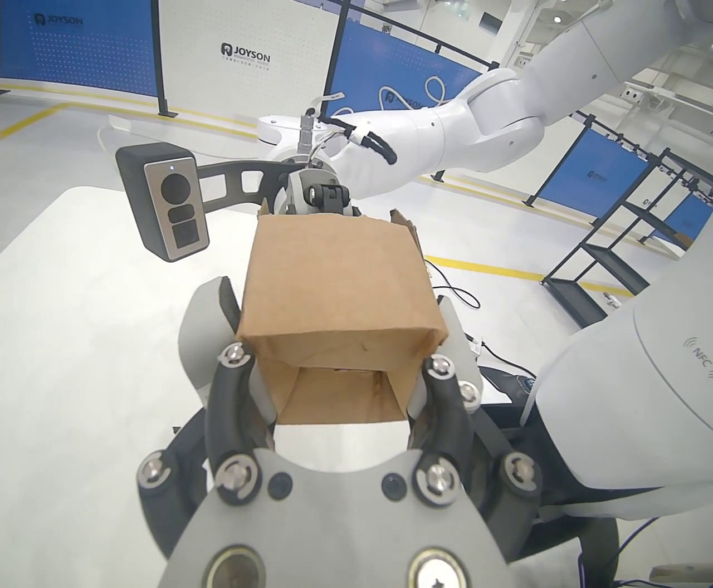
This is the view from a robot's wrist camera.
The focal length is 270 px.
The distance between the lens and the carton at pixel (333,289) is 0.10 metres.
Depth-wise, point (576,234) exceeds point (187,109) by 0.68 metres.
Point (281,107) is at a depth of 2.45 metres.
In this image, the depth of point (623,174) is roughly 3.10 metres.
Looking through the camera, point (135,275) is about 0.37 metres away.
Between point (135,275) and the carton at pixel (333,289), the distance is 0.39 metres.
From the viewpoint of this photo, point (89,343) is 0.29 metres away.
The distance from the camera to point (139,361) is 0.29 metres.
